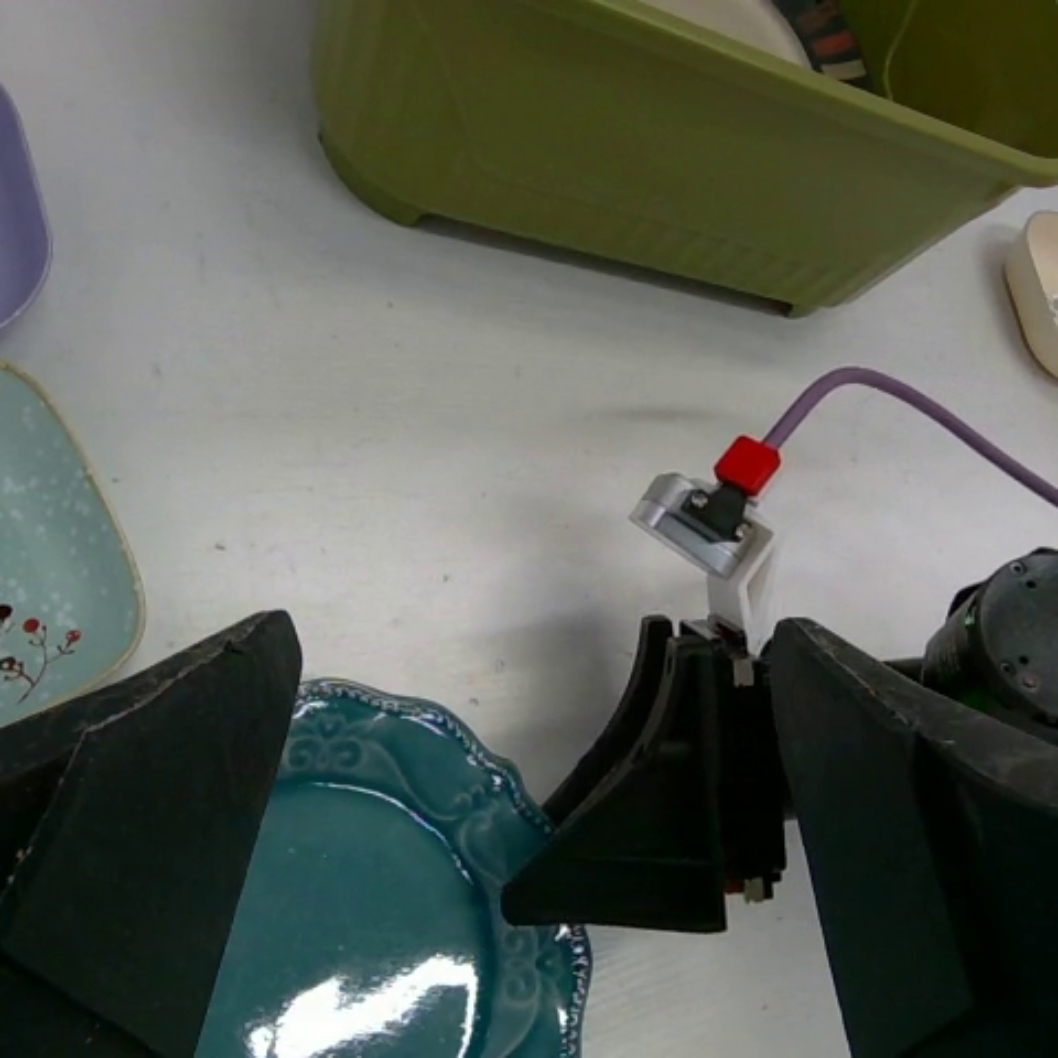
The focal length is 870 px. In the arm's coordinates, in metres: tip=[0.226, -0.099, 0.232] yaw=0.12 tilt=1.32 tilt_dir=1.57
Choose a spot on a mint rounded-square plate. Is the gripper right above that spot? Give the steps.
Mint rounded-square plate: at (7, 589)
Going straight down, the gripper lands at: (304, 782)
Offset right in the image: about -0.110 m
Offset up in the image: about 0.058 m
Image right, in the arm's axes = (cos(yaw), sin(yaw)) = (cos(0.12), sin(0.12)) = (0.993, 0.120)
Image up, in the arm's axes = (-sin(yaw), cos(yaw)) = (-0.120, 0.993)
Move = offset right * image right + offset up * image up = -0.110 * (0.993, 0.120) + 0.058 * (-0.120, 0.993) = (-0.116, 0.044) m
Goal = tip + move = (0.226, -0.099) + (-0.116, 0.044) = (0.110, -0.055) m
Distance to move = sqrt((-0.116)^2 + 0.044^2) = 0.124 m
Lined up (within 0.02 m)? 0.124 >= 0.02, so no
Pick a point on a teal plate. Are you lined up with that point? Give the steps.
Teal plate: at (373, 946)
Going straight down, the gripper lands at: (304, 782)
Offset right in the image: about 0.033 m
Offset up in the image: about -0.056 m
Image right, in the arm's axes = (cos(yaw), sin(yaw)) = (cos(0.12), sin(0.12)) = (0.993, 0.120)
Image up, in the arm's axes = (-sin(yaw), cos(yaw)) = (-0.120, 0.993)
Move = offset right * image right + offset up * image up = 0.033 * (0.993, 0.120) + (-0.056) * (-0.120, 0.993) = (0.039, -0.052) m
Goal = tip + move = (0.226, -0.099) + (0.039, -0.052) = (0.265, -0.151) m
Distance to move = sqrt(0.039^2 + (-0.052)^2) = 0.065 m
Lined up (within 0.02 m)? 0.065 >= 0.02, so no
